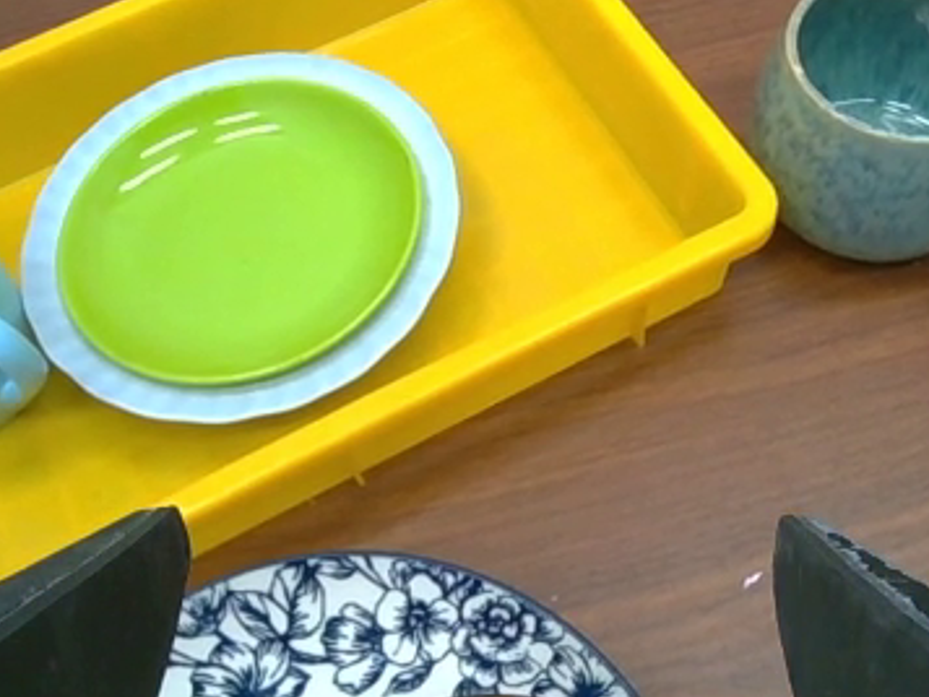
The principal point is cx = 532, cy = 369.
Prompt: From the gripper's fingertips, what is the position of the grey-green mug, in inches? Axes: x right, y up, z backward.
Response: (6.7, 6.0, -11.8)

